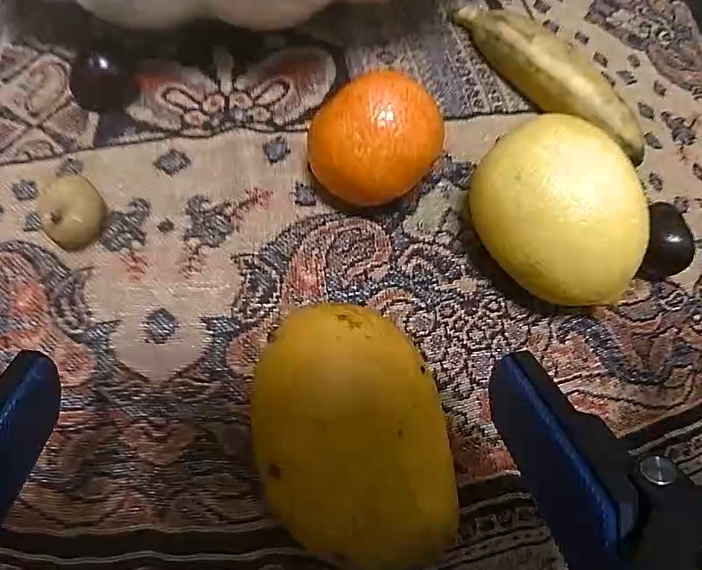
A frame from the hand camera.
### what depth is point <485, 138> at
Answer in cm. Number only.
20.7

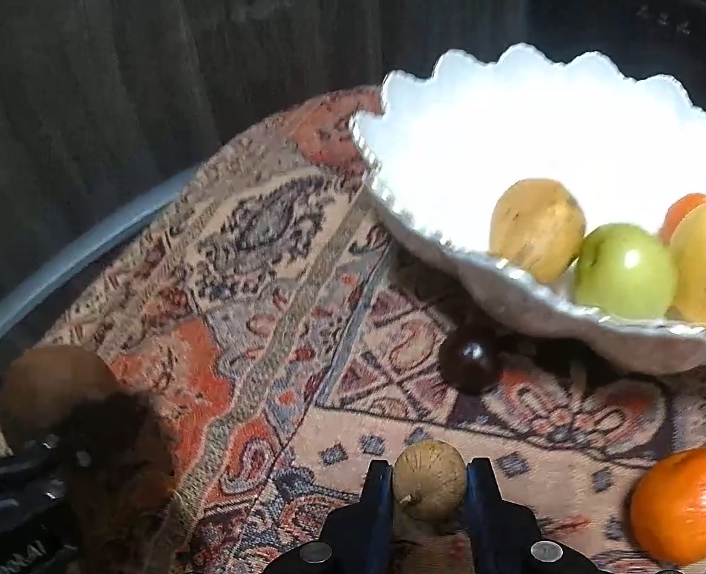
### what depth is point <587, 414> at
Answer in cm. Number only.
14.9

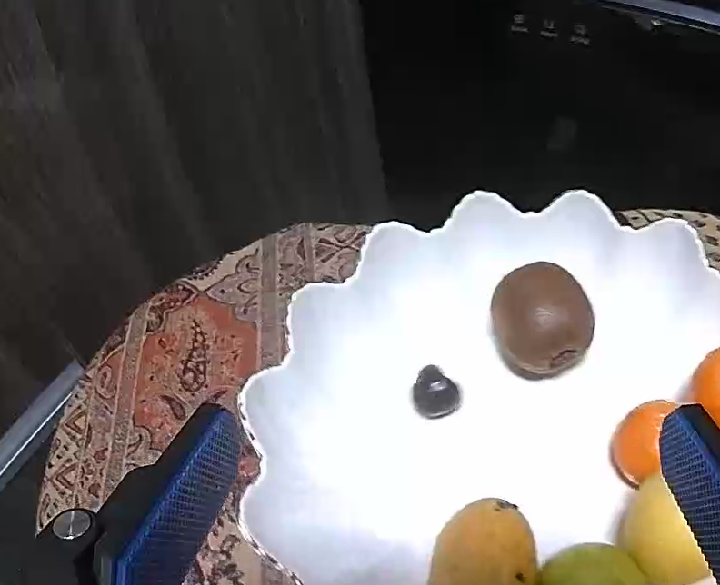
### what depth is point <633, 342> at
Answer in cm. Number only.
30.2

